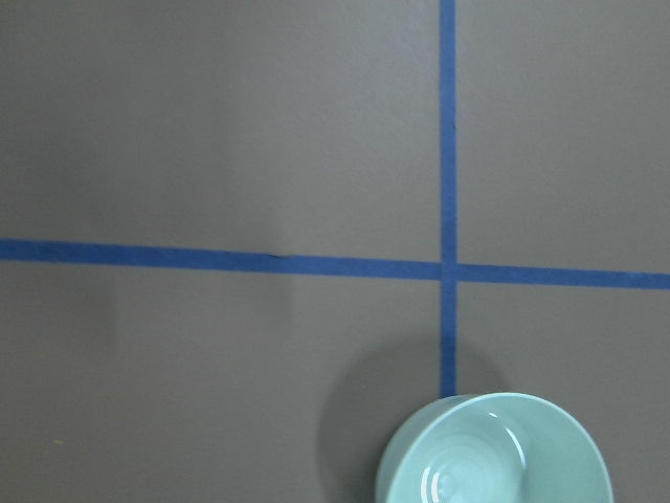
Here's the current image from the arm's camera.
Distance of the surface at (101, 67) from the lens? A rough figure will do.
0.24 metres
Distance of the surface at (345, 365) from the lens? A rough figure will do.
0.26 metres
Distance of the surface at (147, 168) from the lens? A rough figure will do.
0.24 metres
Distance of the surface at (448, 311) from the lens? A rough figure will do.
0.27 metres
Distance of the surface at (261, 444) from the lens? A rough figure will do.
0.25 metres
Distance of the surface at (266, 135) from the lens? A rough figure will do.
0.25 metres
